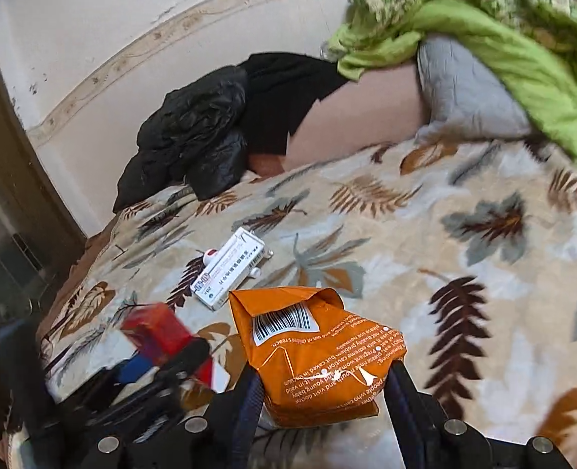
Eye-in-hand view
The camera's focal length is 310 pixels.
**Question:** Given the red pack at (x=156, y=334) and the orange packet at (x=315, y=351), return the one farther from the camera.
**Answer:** the red pack

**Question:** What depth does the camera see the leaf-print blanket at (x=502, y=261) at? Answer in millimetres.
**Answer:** 271 millimetres

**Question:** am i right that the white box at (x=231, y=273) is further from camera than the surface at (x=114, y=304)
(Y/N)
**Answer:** N

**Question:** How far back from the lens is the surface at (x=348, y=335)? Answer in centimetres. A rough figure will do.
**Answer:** 12 centimetres

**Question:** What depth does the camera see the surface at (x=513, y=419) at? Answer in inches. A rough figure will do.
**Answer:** 6 inches

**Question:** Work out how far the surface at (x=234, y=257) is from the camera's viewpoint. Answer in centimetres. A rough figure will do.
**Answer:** 41 centimetres

